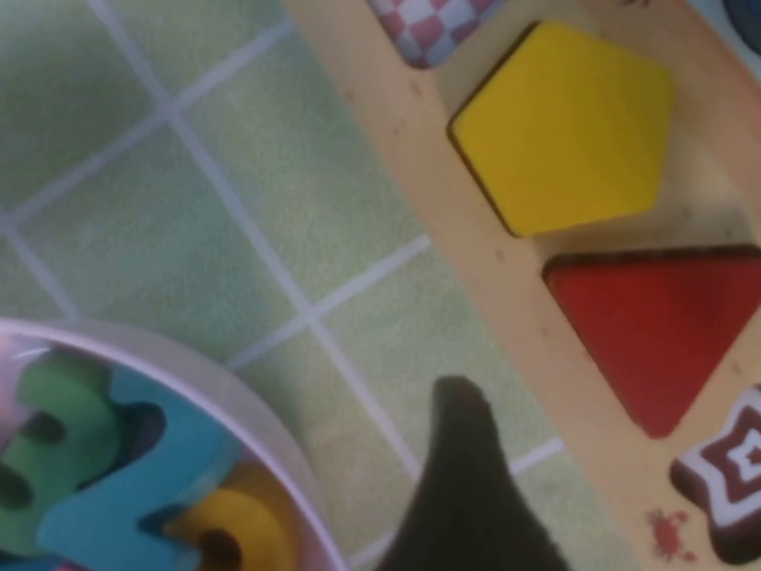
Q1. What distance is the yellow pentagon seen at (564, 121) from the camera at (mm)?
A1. The camera is 144 mm from the yellow pentagon seen at (564, 121).

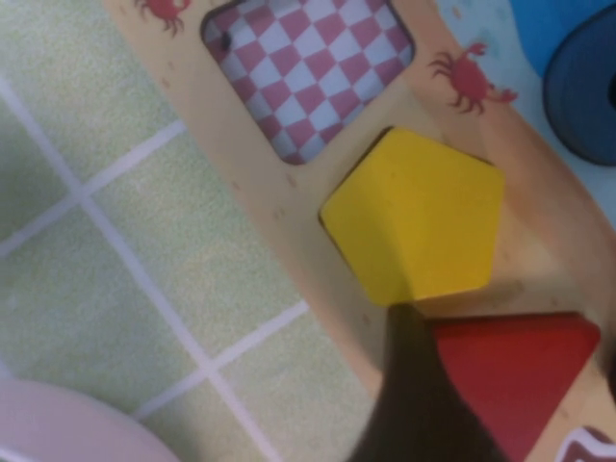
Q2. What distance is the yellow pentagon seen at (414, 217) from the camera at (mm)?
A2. The camera is 122 mm from the yellow pentagon seen at (414, 217).

